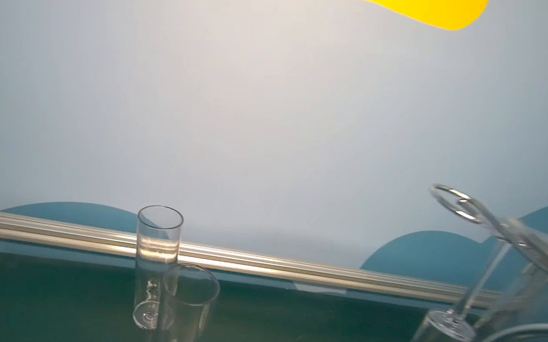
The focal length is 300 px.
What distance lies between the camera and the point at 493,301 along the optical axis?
2.589 feet

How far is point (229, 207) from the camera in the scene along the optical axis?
1.810 feet

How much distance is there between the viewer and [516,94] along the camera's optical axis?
61.2 cm

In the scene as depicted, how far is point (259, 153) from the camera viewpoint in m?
0.529

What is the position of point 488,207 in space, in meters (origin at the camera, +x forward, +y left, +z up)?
(0.698, -0.418, -0.078)

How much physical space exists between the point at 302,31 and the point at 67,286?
20.41 inches

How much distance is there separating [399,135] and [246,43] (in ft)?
0.980

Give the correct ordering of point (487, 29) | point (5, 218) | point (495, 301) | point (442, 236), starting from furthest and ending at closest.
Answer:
point (495, 301), point (442, 236), point (487, 29), point (5, 218)

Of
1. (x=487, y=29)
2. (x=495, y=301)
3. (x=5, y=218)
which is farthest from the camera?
(x=495, y=301)

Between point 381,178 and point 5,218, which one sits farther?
point 381,178

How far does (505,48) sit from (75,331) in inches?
29.70

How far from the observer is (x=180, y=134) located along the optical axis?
484 millimetres

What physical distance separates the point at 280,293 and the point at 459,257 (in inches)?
16.29

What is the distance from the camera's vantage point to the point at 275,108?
511mm

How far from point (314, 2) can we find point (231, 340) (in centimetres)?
47.8

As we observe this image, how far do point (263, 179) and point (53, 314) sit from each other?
399mm

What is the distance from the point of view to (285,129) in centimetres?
52.7

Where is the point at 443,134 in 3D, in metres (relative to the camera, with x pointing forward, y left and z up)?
(0.607, -0.280, 0.048)

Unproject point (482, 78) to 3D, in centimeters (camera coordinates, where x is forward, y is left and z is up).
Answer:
(58.4, -31.4, 12.4)

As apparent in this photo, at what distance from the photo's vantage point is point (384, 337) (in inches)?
24.11

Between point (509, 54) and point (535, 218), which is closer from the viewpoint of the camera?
point (509, 54)

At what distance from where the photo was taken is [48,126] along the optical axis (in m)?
0.424

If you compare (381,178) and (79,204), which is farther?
(381,178)
